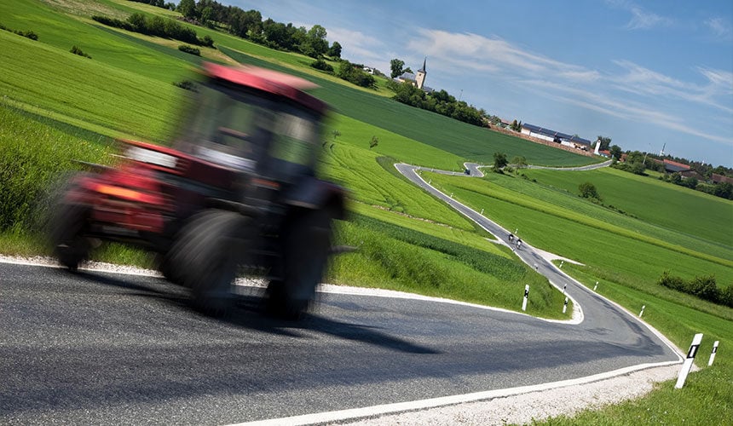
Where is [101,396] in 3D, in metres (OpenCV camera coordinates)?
(-1.84, 1.28, 4.86)

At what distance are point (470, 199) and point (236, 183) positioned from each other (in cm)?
7169

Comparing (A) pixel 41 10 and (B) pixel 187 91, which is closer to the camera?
(B) pixel 187 91

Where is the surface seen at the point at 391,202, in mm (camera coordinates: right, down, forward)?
(1886, -799, 52375)

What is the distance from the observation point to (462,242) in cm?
4538

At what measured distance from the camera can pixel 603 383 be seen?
13172mm

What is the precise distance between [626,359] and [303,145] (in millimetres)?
14103

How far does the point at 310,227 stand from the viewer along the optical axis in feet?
27.4

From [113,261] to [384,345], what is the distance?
378 cm

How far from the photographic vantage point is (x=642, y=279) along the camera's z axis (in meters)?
63.5

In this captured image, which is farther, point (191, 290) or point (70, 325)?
point (191, 290)

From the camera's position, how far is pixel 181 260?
23.1 feet

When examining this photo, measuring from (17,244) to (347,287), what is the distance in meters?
6.73

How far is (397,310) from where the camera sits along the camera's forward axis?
12.9m

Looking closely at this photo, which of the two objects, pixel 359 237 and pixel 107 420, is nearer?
pixel 107 420

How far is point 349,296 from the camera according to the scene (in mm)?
12719

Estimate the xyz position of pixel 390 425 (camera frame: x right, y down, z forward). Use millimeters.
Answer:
(218, 1907, 6262)

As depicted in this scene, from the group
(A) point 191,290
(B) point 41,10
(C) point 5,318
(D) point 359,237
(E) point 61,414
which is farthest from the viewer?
(B) point 41,10

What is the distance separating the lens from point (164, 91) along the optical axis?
5650 centimetres

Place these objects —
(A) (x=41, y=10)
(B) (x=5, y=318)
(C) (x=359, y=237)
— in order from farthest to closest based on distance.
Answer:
(A) (x=41, y=10) > (C) (x=359, y=237) > (B) (x=5, y=318)

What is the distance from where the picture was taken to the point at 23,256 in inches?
321

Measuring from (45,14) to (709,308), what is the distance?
70.3m

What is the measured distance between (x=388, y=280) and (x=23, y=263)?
11.0m
